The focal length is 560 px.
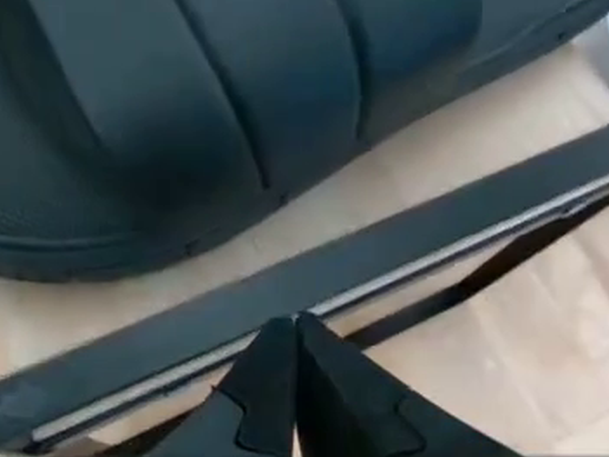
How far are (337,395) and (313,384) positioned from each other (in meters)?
0.011

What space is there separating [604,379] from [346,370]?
0.285 meters

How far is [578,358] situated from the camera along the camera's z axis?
0.316 meters

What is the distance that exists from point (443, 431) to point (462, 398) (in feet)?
0.811

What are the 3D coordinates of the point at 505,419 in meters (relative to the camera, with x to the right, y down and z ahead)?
(0.100, 0.096, 0.294)

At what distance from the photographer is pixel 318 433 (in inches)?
3.25

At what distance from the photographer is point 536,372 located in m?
0.308

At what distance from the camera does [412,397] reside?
0.239 ft

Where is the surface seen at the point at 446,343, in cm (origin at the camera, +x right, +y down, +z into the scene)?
(7.3, 6.0, 30.4)

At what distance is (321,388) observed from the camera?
80 mm

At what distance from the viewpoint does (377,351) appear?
29.5 centimetres

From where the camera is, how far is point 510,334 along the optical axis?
0.313 m

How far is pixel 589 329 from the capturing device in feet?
1.062

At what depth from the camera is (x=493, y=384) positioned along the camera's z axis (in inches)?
11.82

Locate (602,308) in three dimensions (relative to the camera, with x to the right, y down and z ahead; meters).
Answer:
(0.163, 0.044, 0.330)
